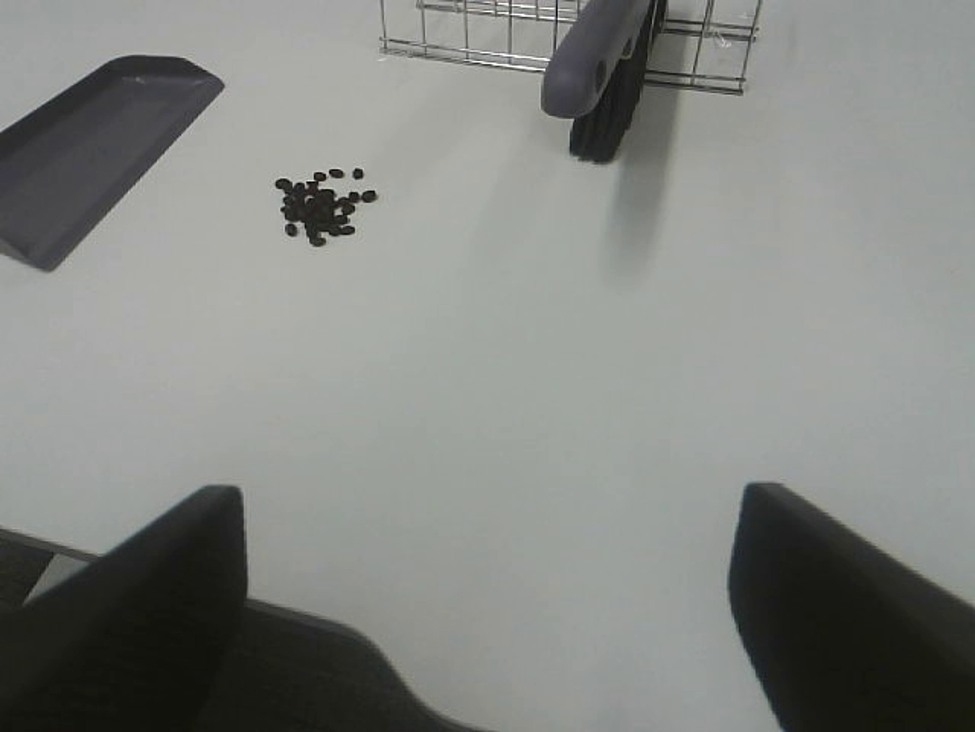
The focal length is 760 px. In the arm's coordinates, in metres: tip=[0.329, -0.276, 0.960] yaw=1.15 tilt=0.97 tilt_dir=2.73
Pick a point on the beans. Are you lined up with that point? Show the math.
Beans: pixel (317, 211)
Going straight down, the gripper lands: below the image
Gap right in the image ≈ -0.108 m
Gap up in the image ≈ 0.323 m
Image right, in the arm's axes = (cos(yaw), sin(yaw)) = (cos(1.15), sin(1.15)) = (0.408, 0.913)
Image up, in the arm's axes = (-sin(yaw), cos(yaw)) = (-0.913, 0.408)
Move = gap right * image right + gap up * image up = -0.108 * (0.408, 0.913) + 0.323 * (-0.913, 0.408) = (-0.339, 0.033) m
Target = tip + move = (0.329, -0.276) + (-0.339, 0.033) = (-0.010, -0.243) m
Distance to move = sqrt((-0.339)^2 + 0.033^2) = 0.341 m
Lined up (within 0.02 m)? 0.341 >= 0.02, so no
